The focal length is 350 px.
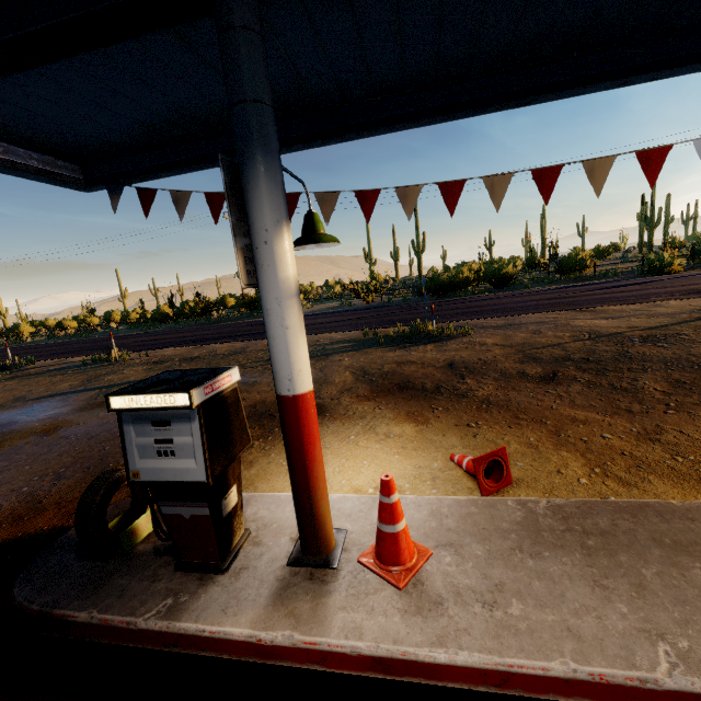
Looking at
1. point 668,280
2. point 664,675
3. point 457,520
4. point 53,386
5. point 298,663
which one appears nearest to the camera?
point 664,675

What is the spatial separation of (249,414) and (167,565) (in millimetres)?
3652

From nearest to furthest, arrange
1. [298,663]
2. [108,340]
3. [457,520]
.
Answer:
1. [298,663]
2. [457,520]
3. [108,340]

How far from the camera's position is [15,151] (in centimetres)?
415

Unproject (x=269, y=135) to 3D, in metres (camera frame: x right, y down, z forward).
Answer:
(-0.50, -1.34, 2.18)

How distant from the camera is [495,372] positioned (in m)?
6.92

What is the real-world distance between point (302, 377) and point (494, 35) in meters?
3.49

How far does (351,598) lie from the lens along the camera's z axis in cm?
240

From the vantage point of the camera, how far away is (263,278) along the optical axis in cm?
232

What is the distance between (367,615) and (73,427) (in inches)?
291

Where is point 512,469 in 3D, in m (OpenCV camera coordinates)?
(1.80, 1.32, 3.90)

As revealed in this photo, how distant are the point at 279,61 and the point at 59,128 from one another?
8.83 ft

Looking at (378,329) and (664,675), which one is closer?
(664,675)

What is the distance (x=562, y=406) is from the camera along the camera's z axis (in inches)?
208

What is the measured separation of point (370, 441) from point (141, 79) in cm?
465

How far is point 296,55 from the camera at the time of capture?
310 centimetres

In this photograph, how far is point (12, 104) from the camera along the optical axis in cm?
334

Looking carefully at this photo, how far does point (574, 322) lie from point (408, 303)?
38.3ft

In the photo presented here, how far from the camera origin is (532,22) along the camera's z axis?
9.92ft

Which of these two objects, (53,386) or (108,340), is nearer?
(53,386)

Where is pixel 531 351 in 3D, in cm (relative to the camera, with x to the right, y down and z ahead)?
(409, 1, 791)

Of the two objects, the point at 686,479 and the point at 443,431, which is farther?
the point at 443,431

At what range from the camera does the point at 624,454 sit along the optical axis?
156 inches
